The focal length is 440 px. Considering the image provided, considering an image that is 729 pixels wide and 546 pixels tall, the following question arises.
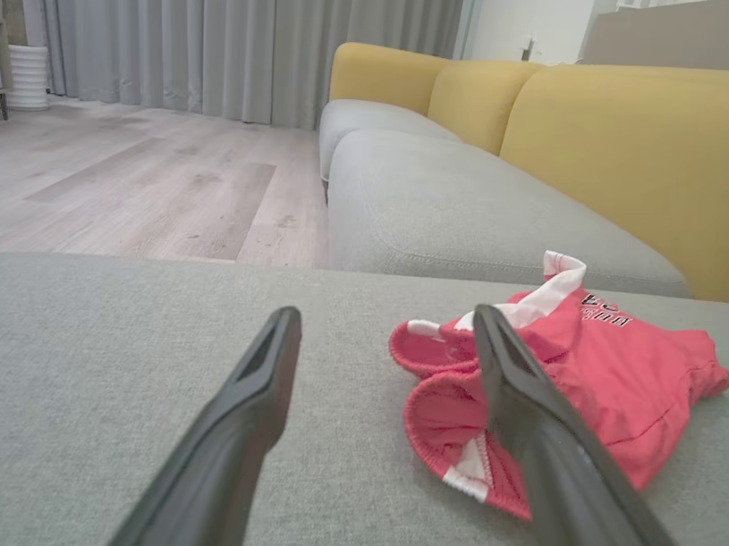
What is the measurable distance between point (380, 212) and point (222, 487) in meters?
0.673

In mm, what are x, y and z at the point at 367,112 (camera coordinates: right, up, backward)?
(14, 723, -1982)

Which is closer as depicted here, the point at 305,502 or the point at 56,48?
the point at 305,502

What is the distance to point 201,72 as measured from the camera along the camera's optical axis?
3.275 meters

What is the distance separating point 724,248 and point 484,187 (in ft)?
1.383

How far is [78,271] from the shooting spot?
14.25 inches

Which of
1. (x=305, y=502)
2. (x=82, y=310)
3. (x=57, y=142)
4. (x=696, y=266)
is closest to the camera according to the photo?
(x=305, y=502)

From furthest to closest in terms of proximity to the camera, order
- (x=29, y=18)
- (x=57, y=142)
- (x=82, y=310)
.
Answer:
(x=29, y=18), (x=57, y=142), (x=82, y=310)

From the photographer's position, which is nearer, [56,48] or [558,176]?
[558,176]

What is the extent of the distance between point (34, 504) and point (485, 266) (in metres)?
0.540

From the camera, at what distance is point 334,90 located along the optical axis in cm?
268.5

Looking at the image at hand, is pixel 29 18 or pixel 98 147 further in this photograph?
pixel 29 18

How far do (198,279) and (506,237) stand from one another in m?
0.462

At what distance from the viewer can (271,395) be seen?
0.079 meters

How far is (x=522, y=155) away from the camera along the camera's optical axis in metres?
1.435

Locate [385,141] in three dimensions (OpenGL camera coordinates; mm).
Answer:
(59, 370, -1241)

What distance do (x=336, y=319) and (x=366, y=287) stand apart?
7.8cm

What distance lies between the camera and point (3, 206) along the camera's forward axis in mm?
1330

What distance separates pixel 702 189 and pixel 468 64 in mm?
1660

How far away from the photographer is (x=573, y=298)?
1.160 ft

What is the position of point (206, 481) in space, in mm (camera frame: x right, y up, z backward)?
(-23, -30, -62)

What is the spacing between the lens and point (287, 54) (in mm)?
3261

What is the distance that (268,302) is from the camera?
13.33 inches
